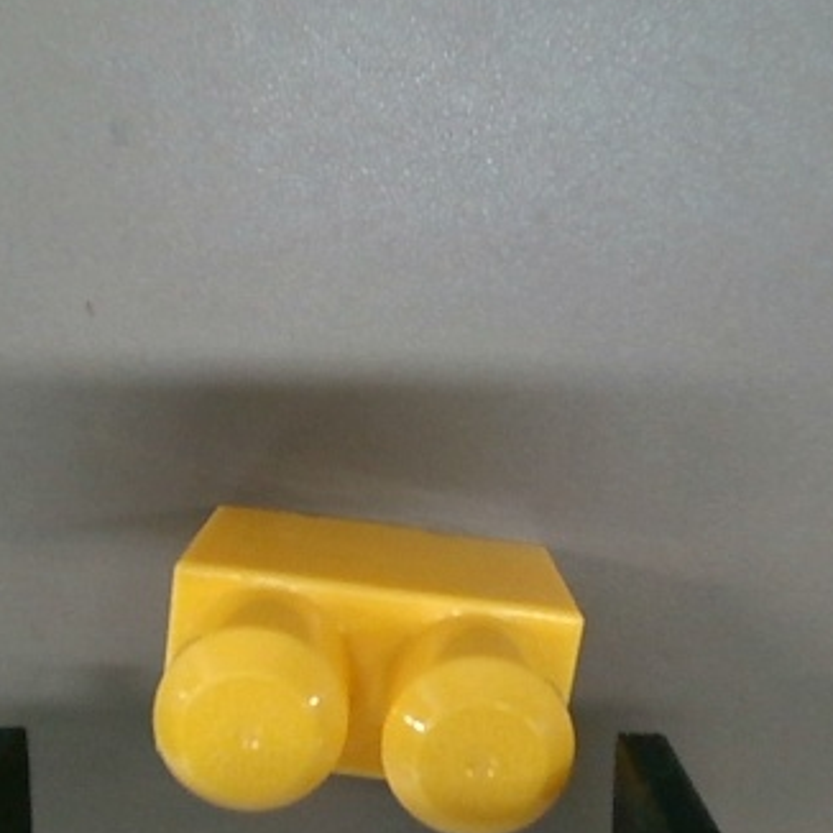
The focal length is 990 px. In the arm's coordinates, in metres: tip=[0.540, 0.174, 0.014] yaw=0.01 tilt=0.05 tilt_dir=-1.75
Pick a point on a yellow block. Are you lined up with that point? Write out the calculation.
Yellow block: pixel (369, 675)
Going straight down, the gripper lands at: (335, 692)
Error right in the image ≈ 0.007 m
Error up in the image ≈ 0.019 m
Image right, in the arm's axes = (cos(yaw), sin(yaw)) = (cos(0.01), sin(0.01)) = (1.000, 0.010)
Image up, in the arm's axes = (-sin(yaw), cos(yaw)) = (-0.010, 1.000)
Move = error right × image right + error up × image up = 0.007 × (1.000, 0.010) + 0.019 × (-0.010, 1.000) = (0.007, 0.019) m
Goal = tip + move = (0.540, 0.174) + (0.007, 0.019) = (0.547, 0.193) m
Distance to move = √(0.007² + 0.019²) = 0.02025 m
Lined up (within 0.02 m)? 0.02025 ≥ 0.02, so no
